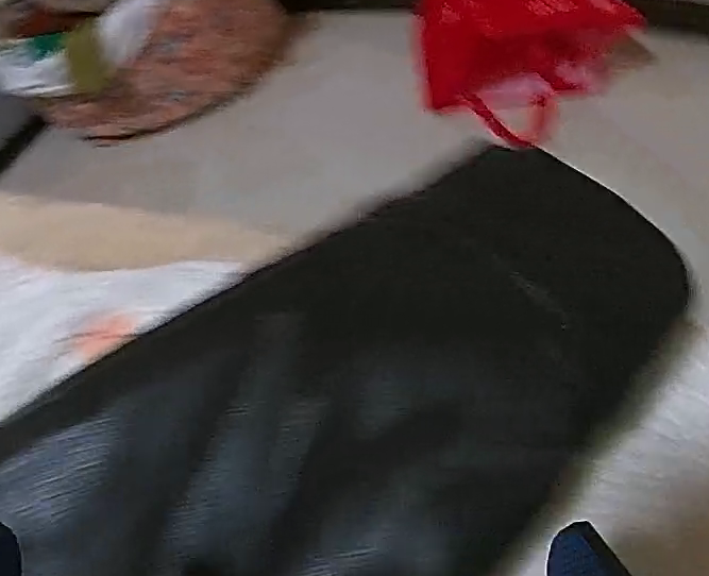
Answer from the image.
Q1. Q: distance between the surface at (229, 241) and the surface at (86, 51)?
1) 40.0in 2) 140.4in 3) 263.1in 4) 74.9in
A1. 1) 40.0in

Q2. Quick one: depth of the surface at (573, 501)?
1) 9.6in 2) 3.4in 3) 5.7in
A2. 3) 5.7in

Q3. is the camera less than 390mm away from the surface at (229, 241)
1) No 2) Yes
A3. 2) Yes

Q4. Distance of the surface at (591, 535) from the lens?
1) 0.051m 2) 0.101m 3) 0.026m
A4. 2) 0.101m

